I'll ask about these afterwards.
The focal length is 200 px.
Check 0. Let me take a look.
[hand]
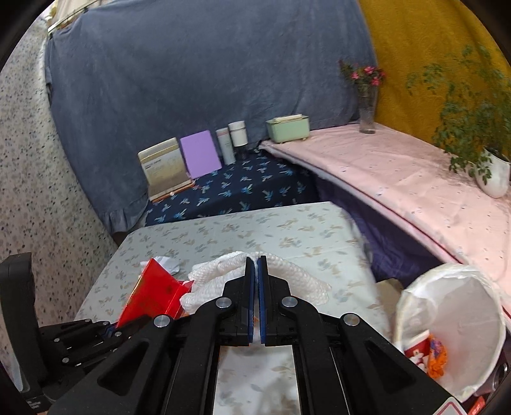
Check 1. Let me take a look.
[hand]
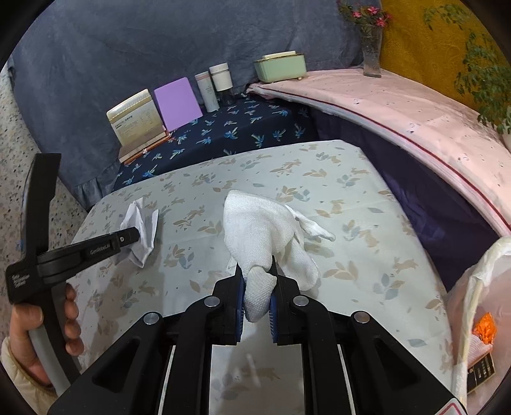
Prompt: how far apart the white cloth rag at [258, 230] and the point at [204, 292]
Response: 4.4 in

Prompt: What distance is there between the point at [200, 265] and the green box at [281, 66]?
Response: 29.6 in

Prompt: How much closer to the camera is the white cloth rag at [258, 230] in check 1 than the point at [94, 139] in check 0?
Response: 20.8 in

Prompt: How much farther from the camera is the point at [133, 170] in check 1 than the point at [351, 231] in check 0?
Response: 5.6 in

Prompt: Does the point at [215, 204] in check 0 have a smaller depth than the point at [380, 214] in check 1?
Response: nope

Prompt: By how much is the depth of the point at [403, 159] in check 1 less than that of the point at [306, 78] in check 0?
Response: 18.9 in

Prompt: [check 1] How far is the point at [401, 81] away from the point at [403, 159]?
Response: 23.1 in

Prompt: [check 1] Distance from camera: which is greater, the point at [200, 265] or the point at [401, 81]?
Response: the point at [401, 81]

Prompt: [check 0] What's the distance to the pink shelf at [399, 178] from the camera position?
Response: 18.1 in

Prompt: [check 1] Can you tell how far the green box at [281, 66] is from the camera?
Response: 23.7 in

